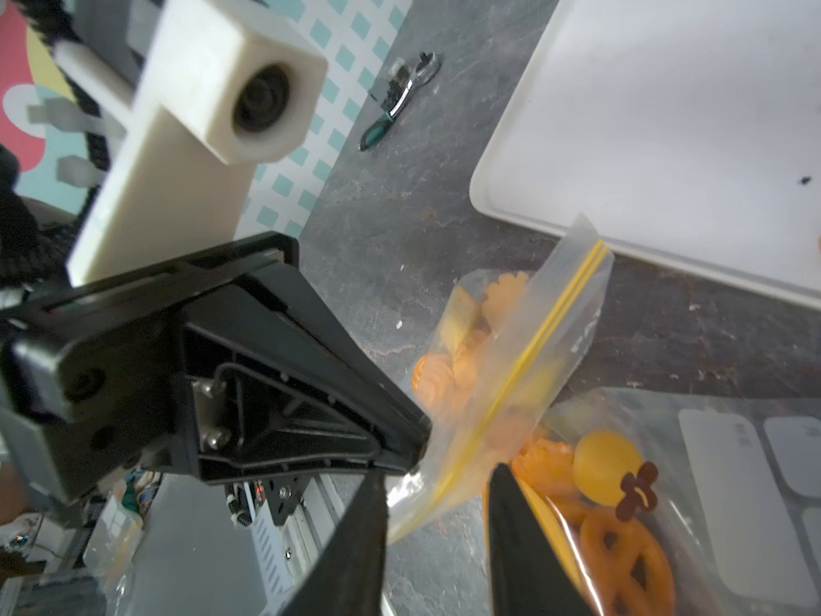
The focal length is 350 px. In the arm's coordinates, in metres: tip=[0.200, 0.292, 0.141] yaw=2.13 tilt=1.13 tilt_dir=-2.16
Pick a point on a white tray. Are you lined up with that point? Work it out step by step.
White tray: at (677, 110)
Where the gripper would land if lowered vertically: (570, 502)
Offset right in the image ~ 0.095 m
Offset up in the image ~ 0.203 m
Image right, in the arm's axes = (cos(yaw), sin(yaw)) = (cos(2.13), sin(2.13)) = (-0.531, 0.848)
Image up, in the arm's axes = (-sin(yaw), cos(yaw)) = (-0.848, -0.531)
Move = offset right * image right + offset up * image up = 0.095 * (-0.531, 0.848) + 0.203 * (-0.848, -0.531) = (-0.223, -0.027) m
Goal = tip + move = (0.200, 0.292) + (-0.223, -0.027) = (-0.023, 0.265) m
Length of the move = sqrt((-0.223)**2 + (-0.027)**2) = 0.225 m
Lined up (within 0.02 m)? 0.225 >= 0.02, so no
